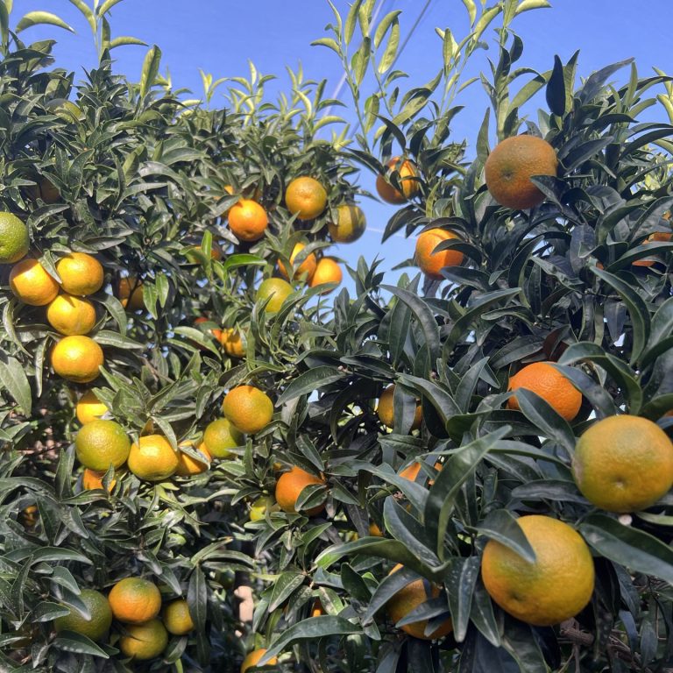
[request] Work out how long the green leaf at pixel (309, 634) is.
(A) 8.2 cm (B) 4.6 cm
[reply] (A)
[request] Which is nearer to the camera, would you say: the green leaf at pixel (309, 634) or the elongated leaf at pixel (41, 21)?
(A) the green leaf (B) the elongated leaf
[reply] (A)
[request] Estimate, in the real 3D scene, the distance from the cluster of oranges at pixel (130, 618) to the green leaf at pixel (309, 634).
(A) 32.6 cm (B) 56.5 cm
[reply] (A)
